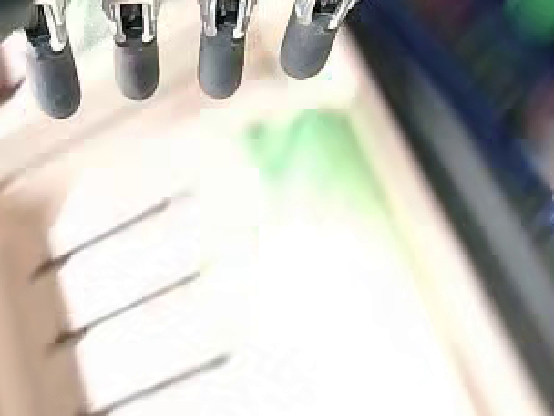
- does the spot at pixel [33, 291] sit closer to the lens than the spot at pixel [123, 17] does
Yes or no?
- no
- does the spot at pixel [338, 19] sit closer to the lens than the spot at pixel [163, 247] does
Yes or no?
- yes
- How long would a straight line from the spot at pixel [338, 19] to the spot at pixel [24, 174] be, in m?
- ~0.414m
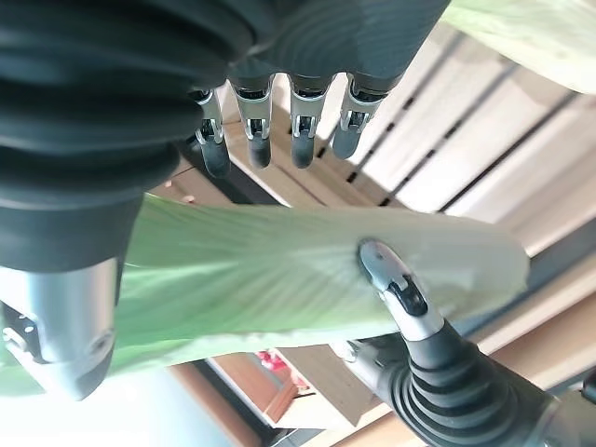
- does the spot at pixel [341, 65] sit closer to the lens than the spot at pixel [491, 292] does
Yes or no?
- yes
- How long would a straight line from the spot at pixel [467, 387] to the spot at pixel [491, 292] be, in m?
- ~0.066m
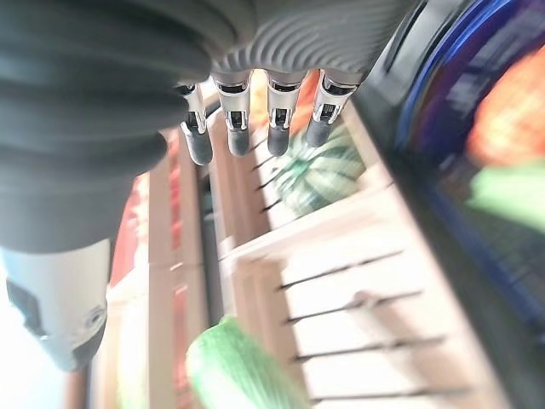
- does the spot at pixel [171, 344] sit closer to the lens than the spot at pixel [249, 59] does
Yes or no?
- no
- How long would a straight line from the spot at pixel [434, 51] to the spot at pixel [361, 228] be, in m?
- ~0.292m
